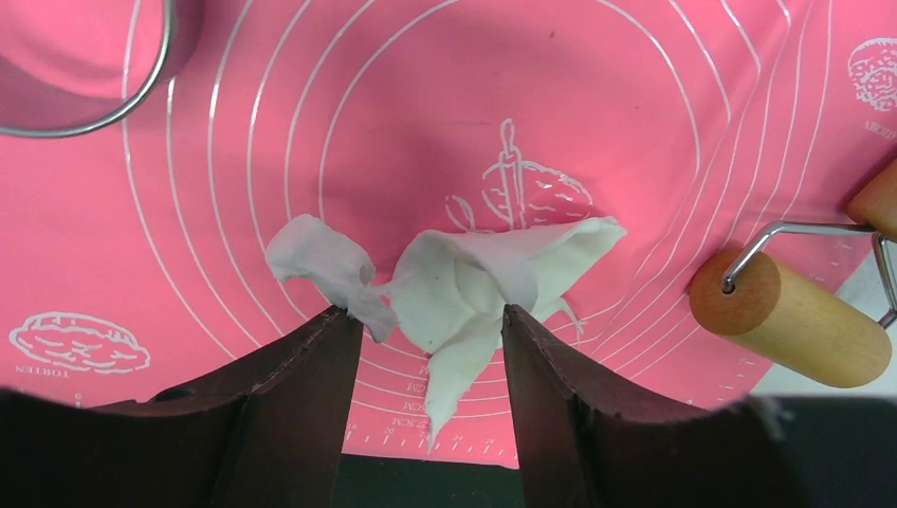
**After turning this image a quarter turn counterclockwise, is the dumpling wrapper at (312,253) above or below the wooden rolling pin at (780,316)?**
Below.

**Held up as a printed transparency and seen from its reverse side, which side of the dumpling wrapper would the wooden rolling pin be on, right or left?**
Left.

